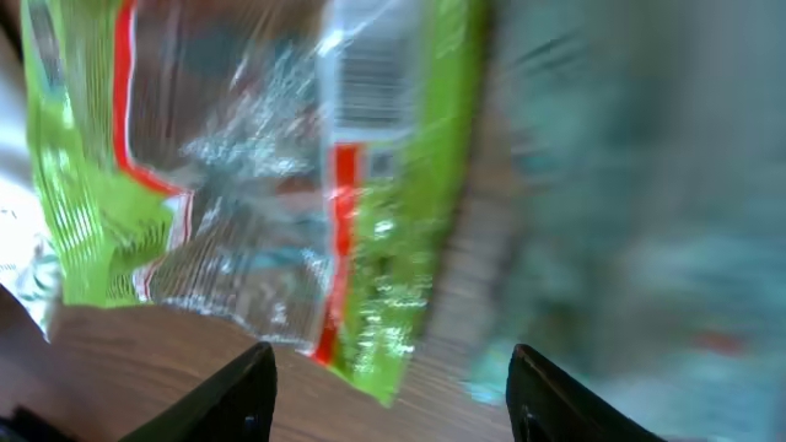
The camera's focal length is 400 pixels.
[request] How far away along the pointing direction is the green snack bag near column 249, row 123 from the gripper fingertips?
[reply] ~1.6 inches
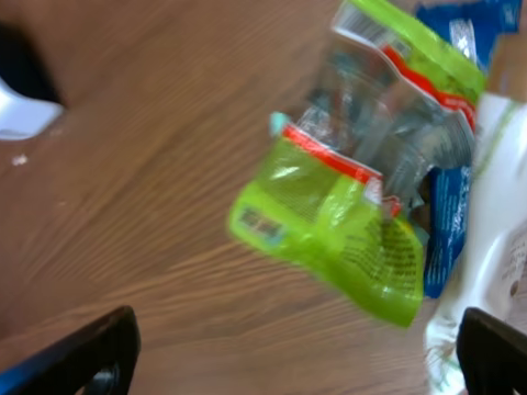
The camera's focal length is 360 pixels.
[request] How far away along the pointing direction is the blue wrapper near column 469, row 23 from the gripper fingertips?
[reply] ~5.9 inches
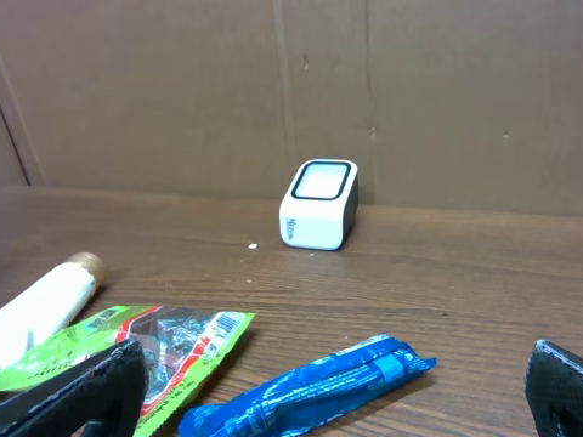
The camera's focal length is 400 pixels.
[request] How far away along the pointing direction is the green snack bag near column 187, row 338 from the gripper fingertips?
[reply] ~7.8 inches
